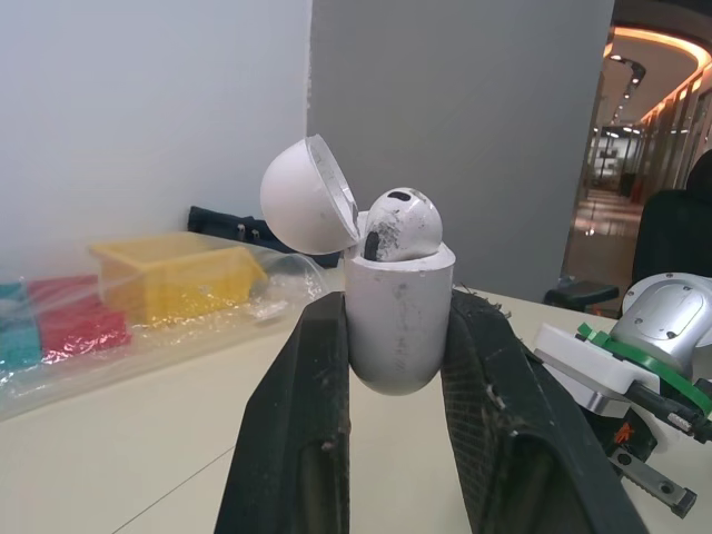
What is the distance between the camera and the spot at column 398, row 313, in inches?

~3.0 in.

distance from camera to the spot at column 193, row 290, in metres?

~0.486 m.

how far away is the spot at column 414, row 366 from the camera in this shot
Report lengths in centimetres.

~8.0 cm.

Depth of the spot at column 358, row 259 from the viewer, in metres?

~0.079 m.

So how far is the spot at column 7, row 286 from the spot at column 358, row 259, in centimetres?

~58.6 cm.

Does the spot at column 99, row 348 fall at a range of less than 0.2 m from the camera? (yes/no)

No.

